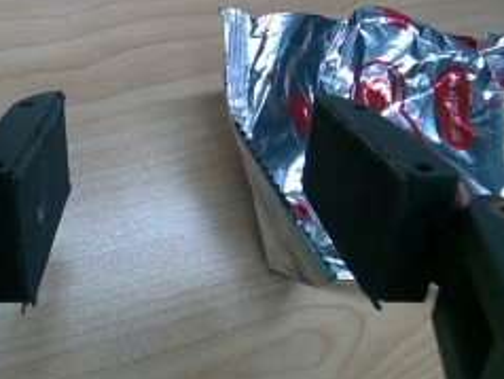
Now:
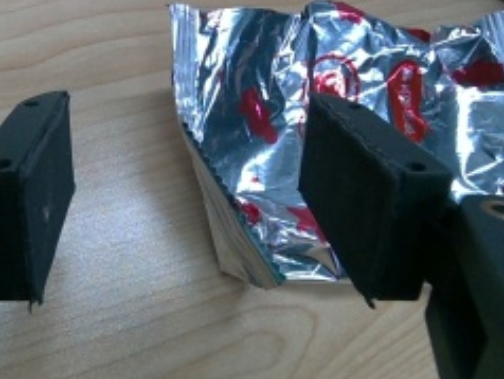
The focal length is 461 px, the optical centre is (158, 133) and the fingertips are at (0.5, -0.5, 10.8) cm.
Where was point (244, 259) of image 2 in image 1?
[294, 257]
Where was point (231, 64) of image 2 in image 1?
[281, 67]
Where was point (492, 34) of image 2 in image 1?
out of view
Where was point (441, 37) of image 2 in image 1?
[489, 43]
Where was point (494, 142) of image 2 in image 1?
out of view
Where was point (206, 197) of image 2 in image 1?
[256, 196]
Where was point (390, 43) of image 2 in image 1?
[438, 49]
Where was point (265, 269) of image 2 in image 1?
[316, 268]
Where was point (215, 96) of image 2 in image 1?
[264, 98]
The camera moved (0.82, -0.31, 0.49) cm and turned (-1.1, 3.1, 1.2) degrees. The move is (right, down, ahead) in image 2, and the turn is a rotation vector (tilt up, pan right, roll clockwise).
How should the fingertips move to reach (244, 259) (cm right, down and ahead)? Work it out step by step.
Match in image 1: (294, 257)
Lens distortion: small
Corrected for the turn = (294, 257) rotated by (1.1, -3.1, -1.2) degrees = (269, 243)
Shift in x = 269 - 244 = 25 px
Pixels from centre = 269 - 158 = 111 px
Depth = (focal length · move right - pixels from centre · move ahead) / shift = (461 · 0.82 - 111 · 0.49) / 25 = (378.02 - 54.39) / 25 = 323.63 / 25 = 12.9 cm
Right of the camera = (x - centre x) · depth / focal length = (244 - 158) · 12.9 / 461 = 2.4 cm
Down from the camera = (y - centre y) · depth / focal length = (259 - 133) · 12.9 / 461 = 3.5 cm
From the fingertips = (right, down, depth) - fingertips = (2.4, 3.5, 12.9) - (0.5, -0.5, 10.8) = (1.9, 4.0, 2.1) cm
Is that point where the fingertips would close? no
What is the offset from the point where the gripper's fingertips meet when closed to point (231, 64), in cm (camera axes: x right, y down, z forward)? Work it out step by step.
Match in image 1: (281, 67)
Lens distortion: small
Corrected for the turn = (281, 67) rotated by (1.1, -3.1, -1.2) degrees = (253, 57)
Shift in x = 253 - 231 = 22 px
Pixels from centre = 253 - 158 = 95 px
Depth = (focal length · move right - pixels from centre · move ahead) / shift = (461 · 0.82 - 95 · 0.49) / 22 = (378.02 - 46.55) / 22 = 331.47 / 22 = 15.1 cm
Right of the camera = (x - centre x) · depth / focal length = (231 - 158) · 15.1 / 461 = 2.4 cm
Down from the camera = (y - centre y) · depth / focal length = (64 - 133) · 15.1 / 461 = -2.3 cm
From the fingertips = (right, down, depth) - fingertips = (2.4, -2.3, 15.1) - (0.5, -0.5, 10.8) = (1.9, -1.8, 4.3) cm
Is that point where the fingertips would close? no
